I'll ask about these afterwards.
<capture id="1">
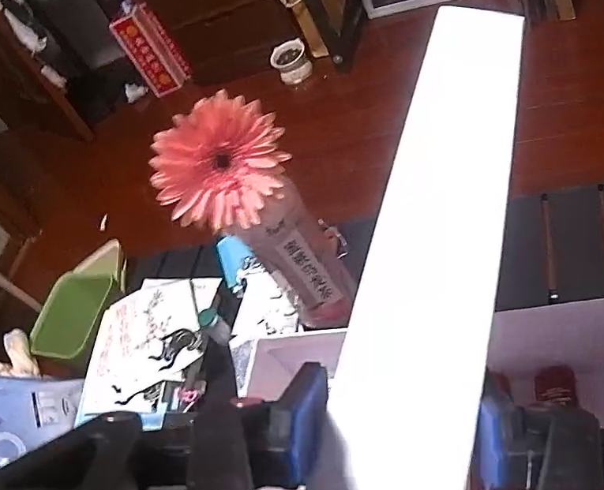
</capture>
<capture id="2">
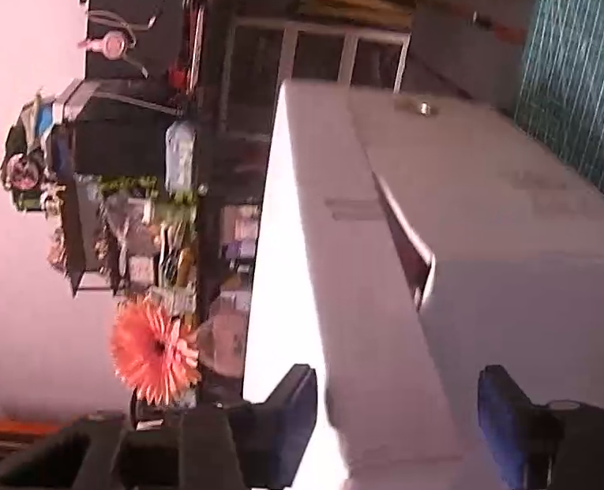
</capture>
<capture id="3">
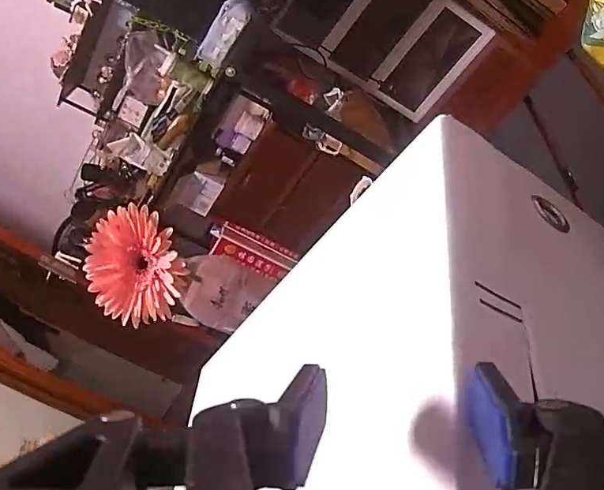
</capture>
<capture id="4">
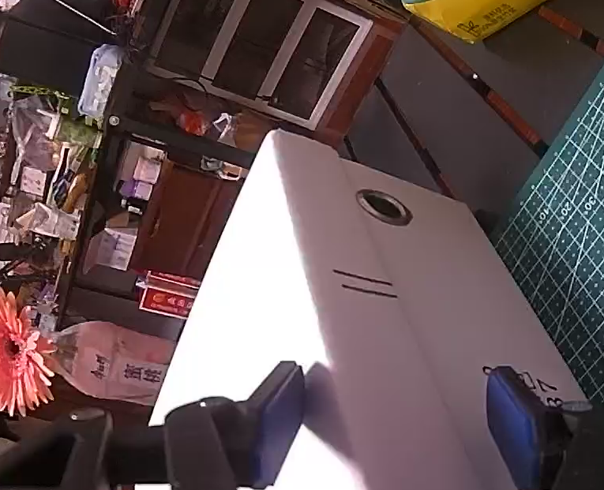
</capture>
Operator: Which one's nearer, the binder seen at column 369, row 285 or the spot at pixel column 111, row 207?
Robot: the binder seen at column 369, row 285
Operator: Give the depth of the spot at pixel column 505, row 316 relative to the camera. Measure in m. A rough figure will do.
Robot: about 0.21 m
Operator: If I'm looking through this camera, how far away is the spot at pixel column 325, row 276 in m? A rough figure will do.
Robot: about 0.18 m
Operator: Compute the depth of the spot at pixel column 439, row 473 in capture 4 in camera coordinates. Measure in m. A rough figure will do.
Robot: about 0.13 m
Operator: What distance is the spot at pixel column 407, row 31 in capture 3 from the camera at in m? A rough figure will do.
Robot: about 1.89 m
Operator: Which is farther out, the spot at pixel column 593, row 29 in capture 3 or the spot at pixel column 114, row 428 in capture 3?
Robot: the spot at pixel column 593, row 29 in capture 3
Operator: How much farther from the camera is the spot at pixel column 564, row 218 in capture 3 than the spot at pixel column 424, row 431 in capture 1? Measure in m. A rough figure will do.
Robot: 0.18 m
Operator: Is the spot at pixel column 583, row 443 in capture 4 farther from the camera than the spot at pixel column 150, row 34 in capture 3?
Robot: no
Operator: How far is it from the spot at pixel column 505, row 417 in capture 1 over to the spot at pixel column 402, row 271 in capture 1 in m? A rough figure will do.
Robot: about 0.04 m
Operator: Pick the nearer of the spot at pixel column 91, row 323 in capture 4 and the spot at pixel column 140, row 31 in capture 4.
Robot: the spot at pixel column 91, row 323 in capture 4
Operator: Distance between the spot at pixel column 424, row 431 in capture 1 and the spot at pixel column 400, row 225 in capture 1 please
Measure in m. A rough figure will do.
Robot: about 0.05 m
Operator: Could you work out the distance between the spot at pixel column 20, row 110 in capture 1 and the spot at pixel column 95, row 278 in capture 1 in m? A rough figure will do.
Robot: about 1.96 m
